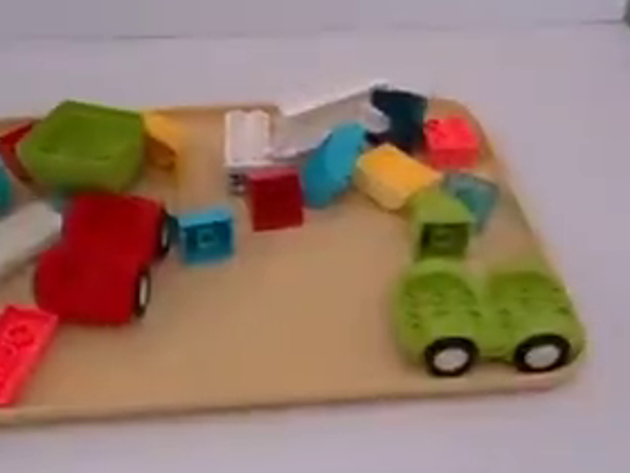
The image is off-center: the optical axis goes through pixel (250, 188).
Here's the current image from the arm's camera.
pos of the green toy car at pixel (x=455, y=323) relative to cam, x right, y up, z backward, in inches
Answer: (4.2, -2.7, -18.0)
